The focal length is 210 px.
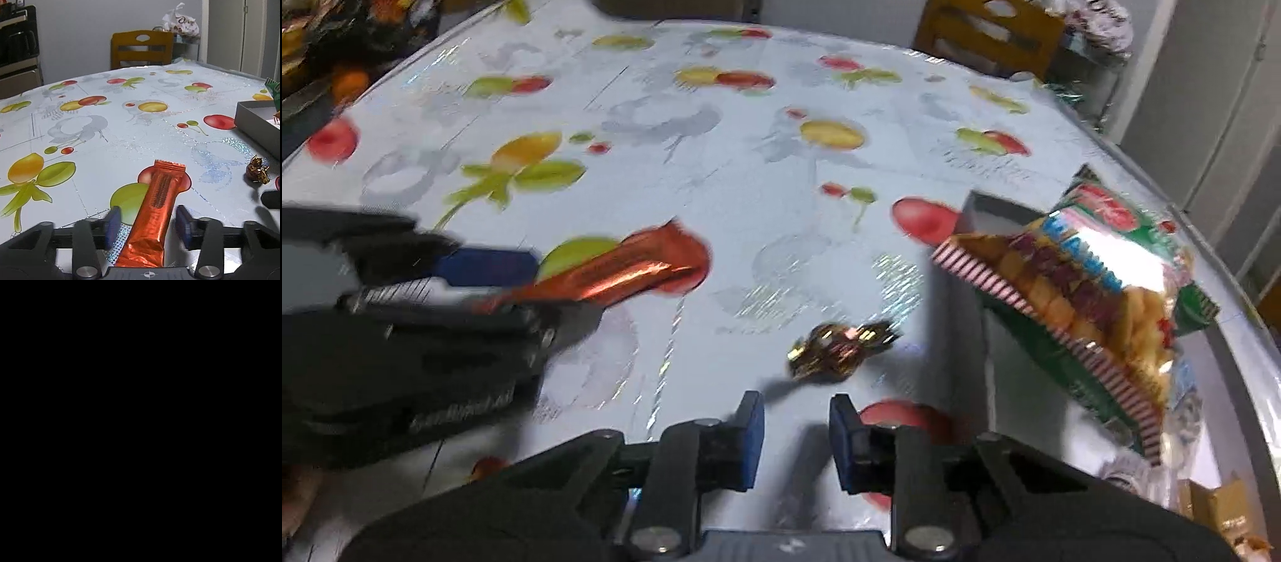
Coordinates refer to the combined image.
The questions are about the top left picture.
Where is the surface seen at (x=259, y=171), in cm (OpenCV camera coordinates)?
(12.3, 3.0, 18.9)

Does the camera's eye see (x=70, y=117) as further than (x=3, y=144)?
Yes

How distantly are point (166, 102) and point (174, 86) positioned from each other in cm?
11.7

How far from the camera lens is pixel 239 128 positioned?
0.302 metres

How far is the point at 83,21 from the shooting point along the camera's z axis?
1209 mm

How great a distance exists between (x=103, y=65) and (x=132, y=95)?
43.57 inches

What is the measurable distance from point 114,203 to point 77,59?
1355 mm

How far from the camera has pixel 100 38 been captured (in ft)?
4.315

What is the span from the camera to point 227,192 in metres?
0.188

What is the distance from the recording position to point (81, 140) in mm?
287

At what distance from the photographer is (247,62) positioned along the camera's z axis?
2.175 meters

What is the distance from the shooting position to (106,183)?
0.208m

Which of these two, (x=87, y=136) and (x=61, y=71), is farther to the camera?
(x=61, y=71)

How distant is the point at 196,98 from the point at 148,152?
9.03 inches

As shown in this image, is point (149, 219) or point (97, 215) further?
point (97, 215)

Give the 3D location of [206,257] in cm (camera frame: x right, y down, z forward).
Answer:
(2.3, 4.1, 6.2)

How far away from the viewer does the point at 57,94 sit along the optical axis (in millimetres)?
505
